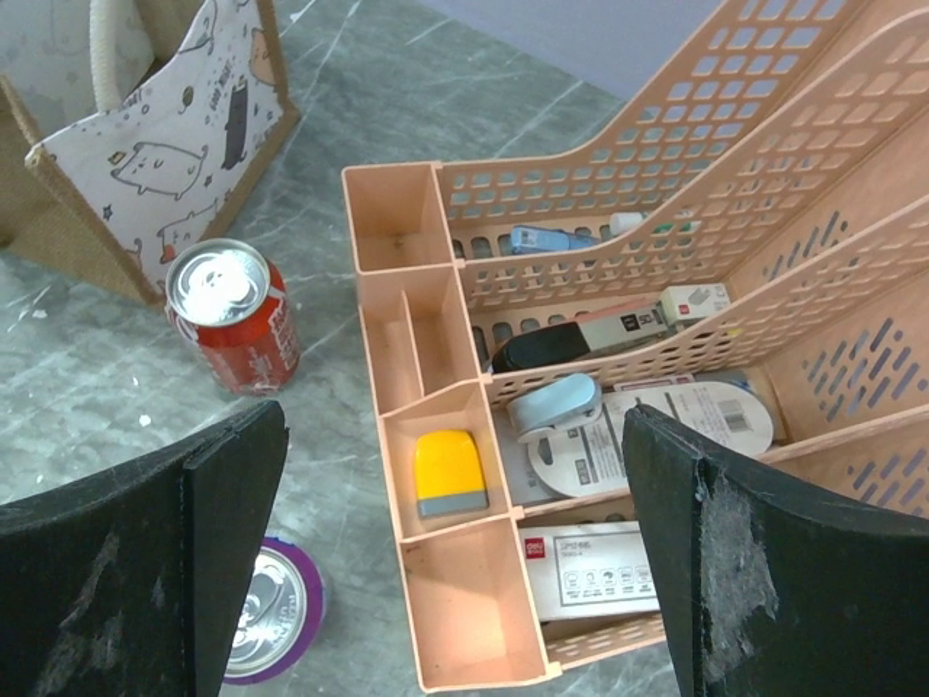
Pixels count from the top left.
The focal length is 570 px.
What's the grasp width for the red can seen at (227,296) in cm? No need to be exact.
6 cm
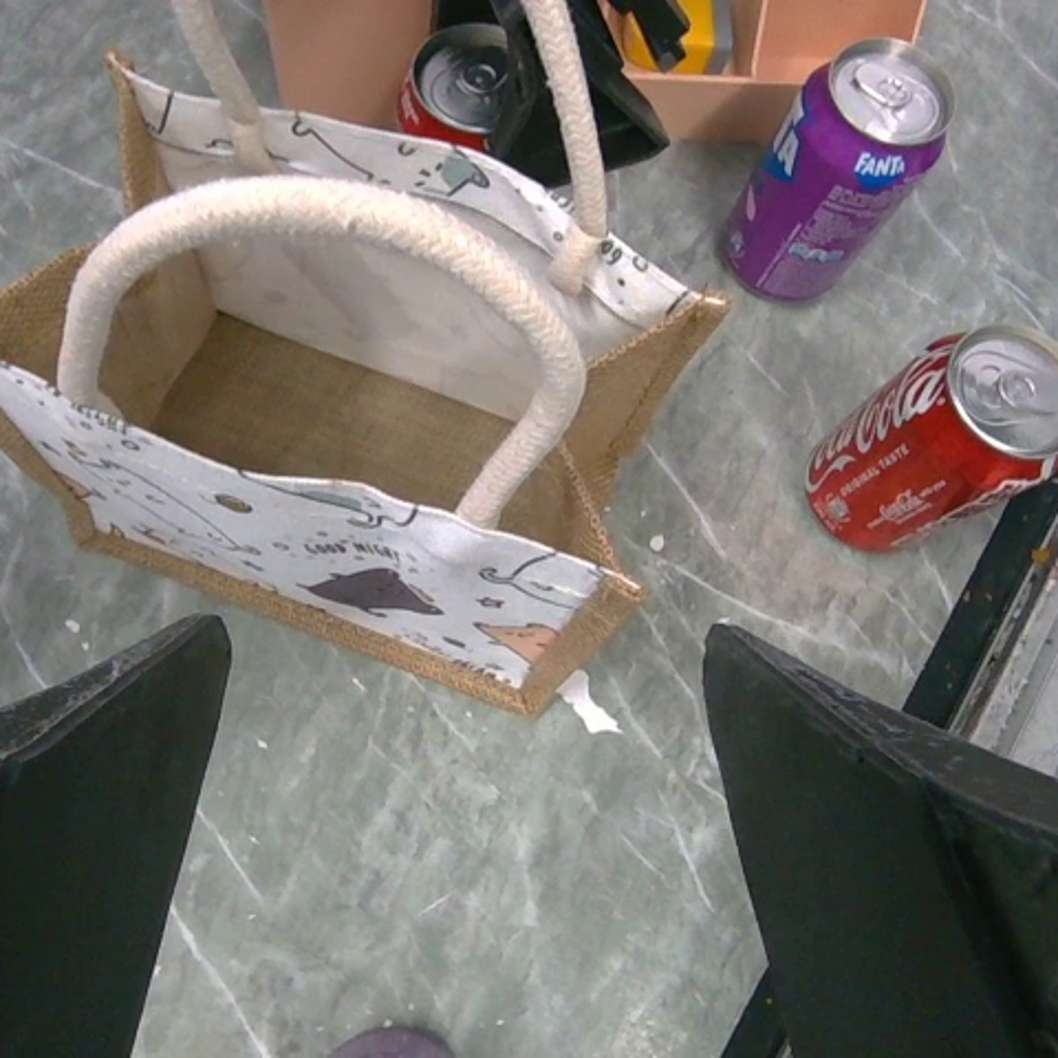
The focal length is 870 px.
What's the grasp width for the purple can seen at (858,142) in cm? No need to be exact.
6 cm
